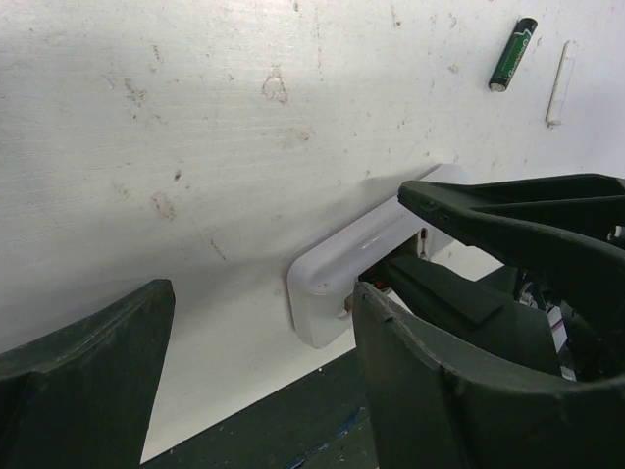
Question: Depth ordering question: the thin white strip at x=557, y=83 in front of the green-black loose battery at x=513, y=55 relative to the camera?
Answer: No.

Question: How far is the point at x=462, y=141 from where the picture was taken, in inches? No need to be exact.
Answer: Roughly 10 inches.

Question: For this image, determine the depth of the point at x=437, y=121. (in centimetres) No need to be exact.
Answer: Roughly 24 centimetres.

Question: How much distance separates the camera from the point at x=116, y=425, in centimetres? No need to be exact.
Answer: Roughly 9 centimetres.

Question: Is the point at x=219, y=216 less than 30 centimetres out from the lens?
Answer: Yes.

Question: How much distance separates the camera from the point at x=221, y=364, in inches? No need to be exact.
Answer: Roughly 7 inches.

